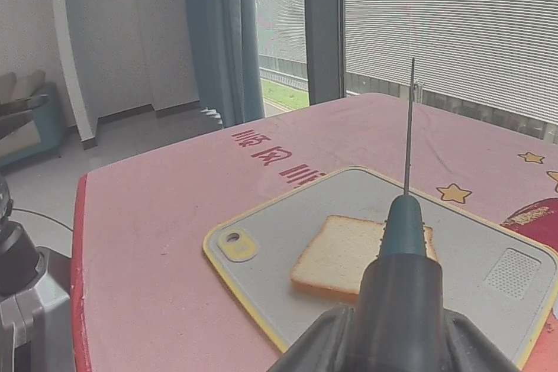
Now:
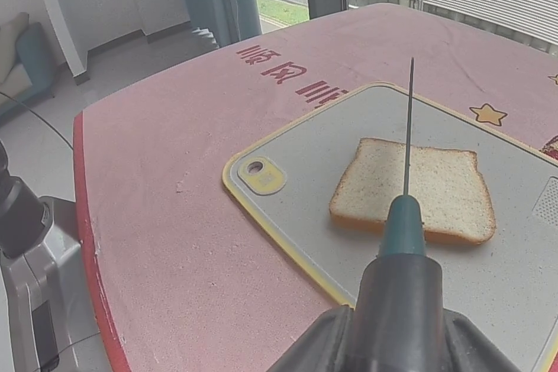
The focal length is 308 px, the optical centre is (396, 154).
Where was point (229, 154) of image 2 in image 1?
[212, 224]
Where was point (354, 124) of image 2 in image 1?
[326, 203]
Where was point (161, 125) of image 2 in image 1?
[156, 195]
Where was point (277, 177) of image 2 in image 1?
[250, 247]
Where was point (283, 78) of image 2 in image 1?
[270, 161]
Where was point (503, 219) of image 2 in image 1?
[452, 289]
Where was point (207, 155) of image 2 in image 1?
[193, 224]
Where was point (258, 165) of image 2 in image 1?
[236, 236]
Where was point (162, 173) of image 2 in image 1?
[151, 236]
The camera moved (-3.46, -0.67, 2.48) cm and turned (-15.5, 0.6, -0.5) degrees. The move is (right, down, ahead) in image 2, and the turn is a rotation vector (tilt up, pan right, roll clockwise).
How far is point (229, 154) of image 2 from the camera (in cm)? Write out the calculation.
Match in image 1: (212, 224)
Lens distortion: too large to triangulate
Estimated depth ≈ 24.1 cm
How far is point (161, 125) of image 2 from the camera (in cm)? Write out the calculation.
Match in image 1: (156, 195)
Lens distortion: too large to triangulate
Estimated depth ≈ 26.8 cm
